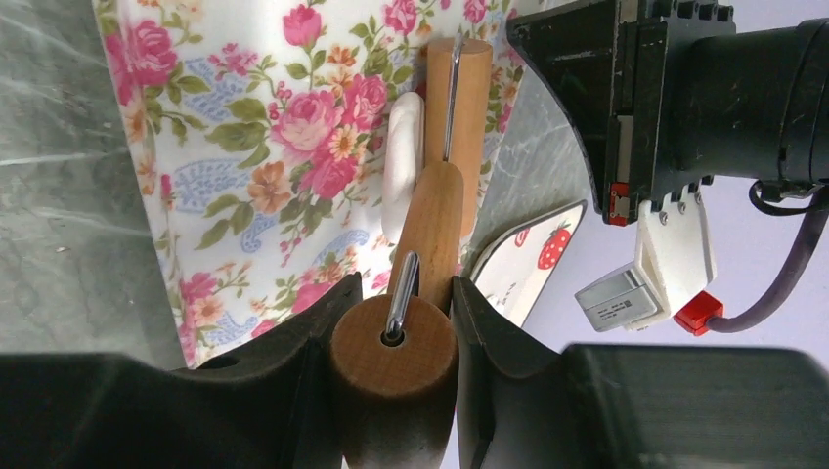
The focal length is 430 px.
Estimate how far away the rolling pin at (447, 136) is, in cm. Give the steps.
Physical span ≈ 2.9 cm
Opposite edges: (425, 136), (483, 138)
Apparent span = √((483 - 425)² + (138 - 136)²) = 58 px
Depth = focal length · physical span / apparent span = 430 · 2.9 / 58 = 21.5 cm
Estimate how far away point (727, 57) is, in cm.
15.8
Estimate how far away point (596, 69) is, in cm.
20.5
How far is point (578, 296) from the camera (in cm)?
22.1
